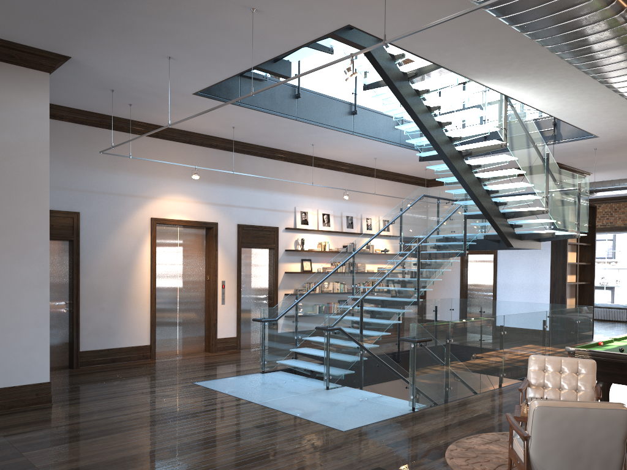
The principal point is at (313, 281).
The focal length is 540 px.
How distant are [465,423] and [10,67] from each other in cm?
686

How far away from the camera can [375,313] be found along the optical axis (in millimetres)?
8763

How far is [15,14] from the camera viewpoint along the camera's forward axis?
5664 millimetres

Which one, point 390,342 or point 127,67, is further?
point 390,342

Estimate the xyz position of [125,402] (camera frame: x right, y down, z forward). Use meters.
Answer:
(-2.45, 1.58, 7.10)

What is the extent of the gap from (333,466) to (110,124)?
7485 millimetres

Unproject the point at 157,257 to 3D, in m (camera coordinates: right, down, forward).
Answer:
(-3.05, -0.47, 10.62)

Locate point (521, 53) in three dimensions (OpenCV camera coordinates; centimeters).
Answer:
(250, -274, 654)

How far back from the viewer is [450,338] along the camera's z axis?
7.33 metres

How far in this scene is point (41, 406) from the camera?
684cm

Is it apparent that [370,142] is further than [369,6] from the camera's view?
Yes

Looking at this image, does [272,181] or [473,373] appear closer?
[473,373]

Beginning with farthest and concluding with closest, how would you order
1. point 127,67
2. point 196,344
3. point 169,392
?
point 196,344, point 169,392, point 127,67

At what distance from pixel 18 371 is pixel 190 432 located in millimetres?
2519

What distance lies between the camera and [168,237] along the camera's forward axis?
10.8 m

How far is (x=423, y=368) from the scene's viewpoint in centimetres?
693

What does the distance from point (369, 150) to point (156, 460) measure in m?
8.81

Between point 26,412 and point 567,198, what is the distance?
9287 mm

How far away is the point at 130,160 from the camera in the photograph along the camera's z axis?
9.92 metres

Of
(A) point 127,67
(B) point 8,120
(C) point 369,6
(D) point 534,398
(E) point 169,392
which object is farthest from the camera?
(E) point 169,392

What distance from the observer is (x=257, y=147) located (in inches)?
458

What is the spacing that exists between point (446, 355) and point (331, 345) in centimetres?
168

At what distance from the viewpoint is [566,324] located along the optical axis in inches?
387
